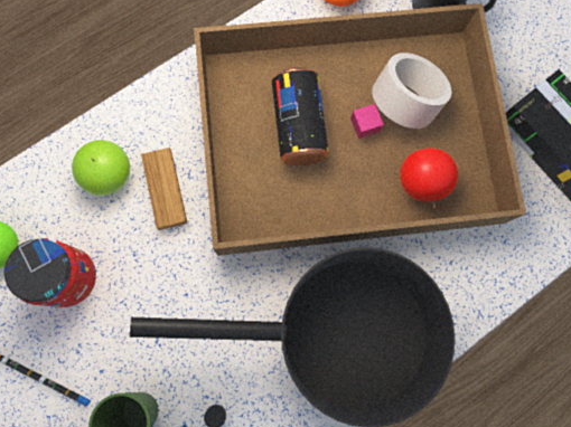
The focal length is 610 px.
nearer the camera? the point at [402, 288] or the point at [465, 366]
Return JSON.
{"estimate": "point at [402, 288]"}
In this picture, how far from the camera is the can at [299, 116] (mm)? Return JSON.
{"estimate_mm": 792}
How far is the point at [331, 190] from where the picture was taken (mm)? Return JSON.
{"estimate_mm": 843}
What is the distance between the point at [402, 288] and the point at [303, 359], measured point to point (mm)? Return JSON.
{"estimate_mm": 161}
How far does the can at [299, 116] sit from the point at [465, 366] (mm)? Return JSON.
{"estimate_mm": 1174}
How much distance separates the camera from the point at [328, 278] (mm)? Return JSON.
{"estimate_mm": 819}
What depth does the camera see the point at [288, 111] at (mm)? Return JSON.
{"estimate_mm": 798}
